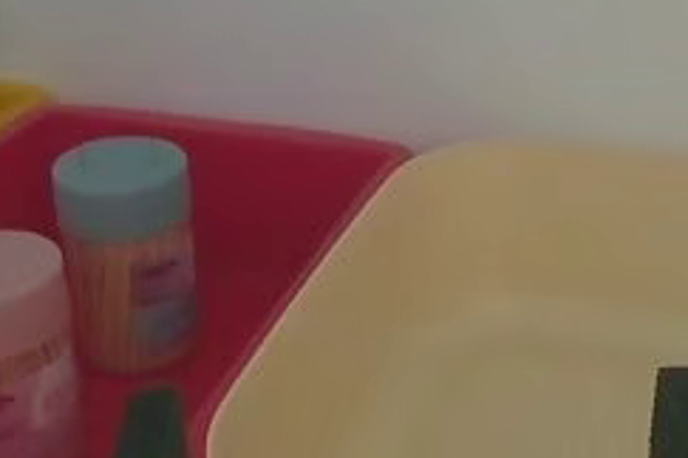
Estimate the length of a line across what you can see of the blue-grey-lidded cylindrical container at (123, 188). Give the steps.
True span ≈ 8.8 cm
Edges: (115, 140), (148, 369)
Apparent span = √((148 − 115)² + (369 − 140)²) = 231 px
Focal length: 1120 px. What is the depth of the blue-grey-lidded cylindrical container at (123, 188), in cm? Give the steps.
Distance = focal length × true span / apparent span = 1120 × 8.8 / 231 = 42.7 cm
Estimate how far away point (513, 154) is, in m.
0.444
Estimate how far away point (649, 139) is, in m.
0.445
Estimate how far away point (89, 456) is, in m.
0.377
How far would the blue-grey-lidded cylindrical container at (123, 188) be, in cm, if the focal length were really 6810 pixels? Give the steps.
Distance = focal length × true span / apparent span = 6810 × 8.8 / 231 = 259.4 cm
